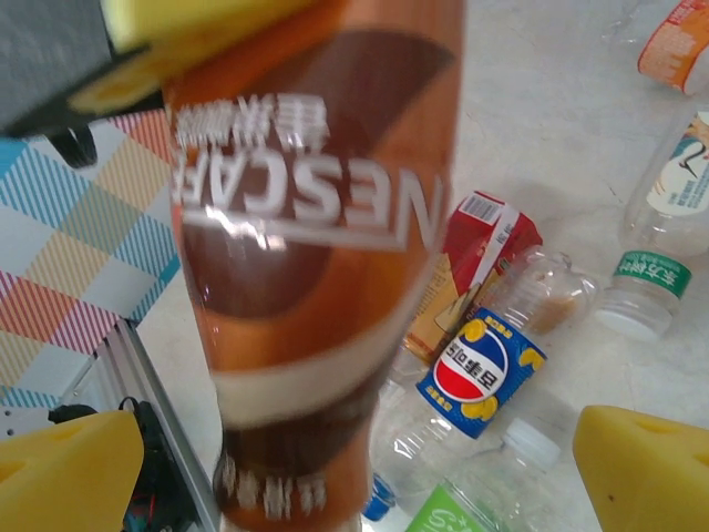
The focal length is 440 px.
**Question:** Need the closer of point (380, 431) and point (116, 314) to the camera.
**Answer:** point (380, 431)

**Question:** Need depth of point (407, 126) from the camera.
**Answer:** about 2.7 inches

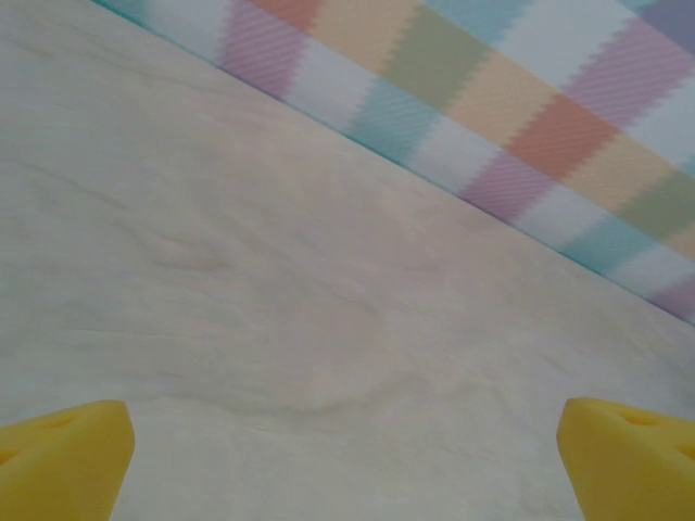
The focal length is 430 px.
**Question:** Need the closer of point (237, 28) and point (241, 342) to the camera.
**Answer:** point (241, 342)

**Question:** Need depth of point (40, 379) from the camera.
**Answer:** about 10.7 inches

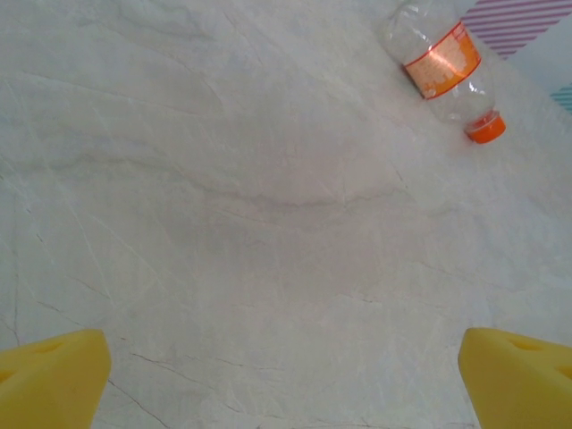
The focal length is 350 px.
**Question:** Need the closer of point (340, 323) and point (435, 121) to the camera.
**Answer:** point (340, 323)

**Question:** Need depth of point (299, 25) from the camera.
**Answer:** about 12.1 inches

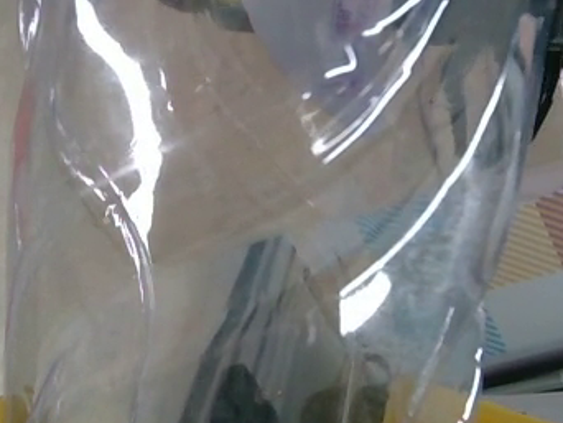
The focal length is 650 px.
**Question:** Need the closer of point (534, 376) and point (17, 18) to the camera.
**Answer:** point (17, 18)

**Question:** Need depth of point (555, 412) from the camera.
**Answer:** about 16.1 inches

